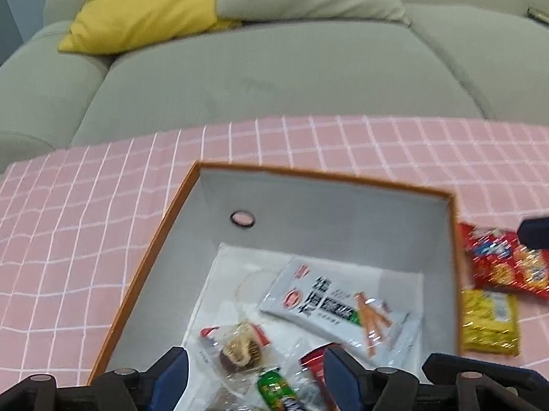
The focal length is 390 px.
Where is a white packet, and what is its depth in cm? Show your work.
Position in the image: (306, 296)
Edge pixels: (274, 281), (411, 346)
Apparent size = sqrt((411 - 274)^2 + (346 - 281)^2) = 152 px
Physical size ≈ 14.1 cm
Distance = focal length * physical size / apparent size = 390 * 14.1 / 152 = 36.2 cm
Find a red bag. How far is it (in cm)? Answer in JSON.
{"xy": [501, 261], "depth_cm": 32.8}
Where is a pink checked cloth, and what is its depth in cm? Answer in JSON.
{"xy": [47, 266], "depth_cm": 41.1}
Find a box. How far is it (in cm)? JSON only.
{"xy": [206, 270], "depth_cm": 37.2}
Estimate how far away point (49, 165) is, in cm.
53.5
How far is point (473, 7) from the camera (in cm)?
83.0
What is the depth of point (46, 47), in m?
0.73
